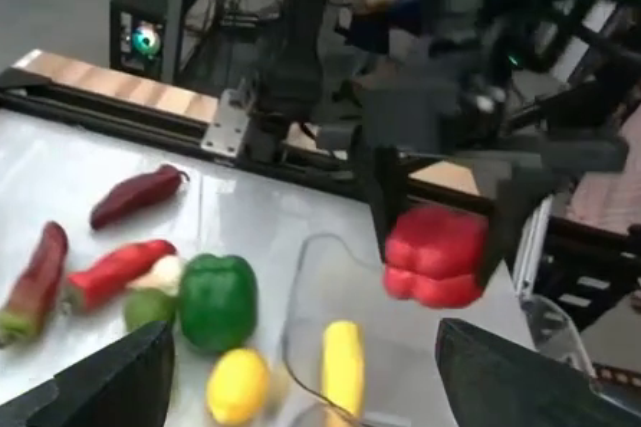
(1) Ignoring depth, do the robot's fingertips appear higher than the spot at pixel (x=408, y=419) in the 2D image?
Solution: yes
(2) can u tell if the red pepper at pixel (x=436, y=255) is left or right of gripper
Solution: right
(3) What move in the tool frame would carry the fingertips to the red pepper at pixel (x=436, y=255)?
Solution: right: 0.097 m, down: 0.039 m and forward: 0.177 m
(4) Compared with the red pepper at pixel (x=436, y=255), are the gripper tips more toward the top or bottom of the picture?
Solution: bottom
